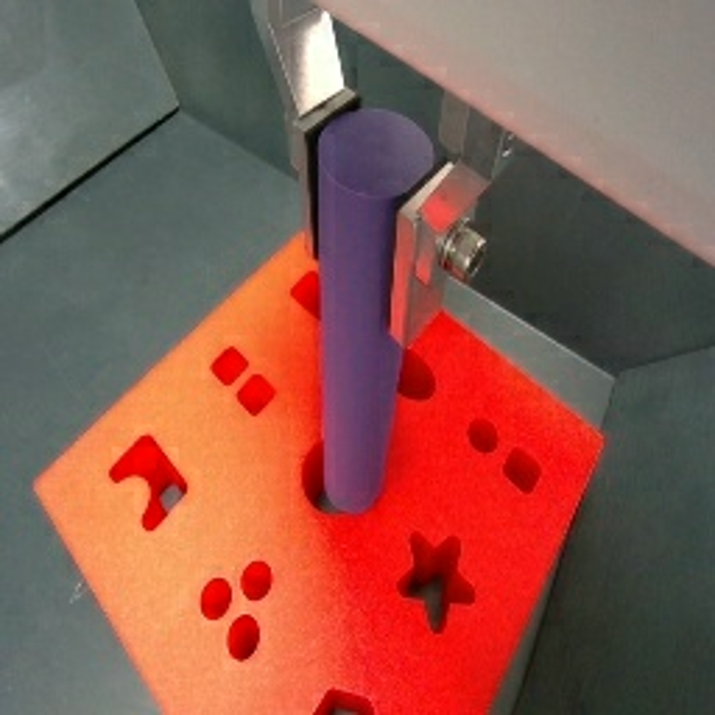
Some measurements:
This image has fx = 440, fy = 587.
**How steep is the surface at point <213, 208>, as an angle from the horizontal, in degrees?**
0 degrees

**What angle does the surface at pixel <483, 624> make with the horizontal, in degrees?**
1 degree

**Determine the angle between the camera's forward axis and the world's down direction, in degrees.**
37 degrees

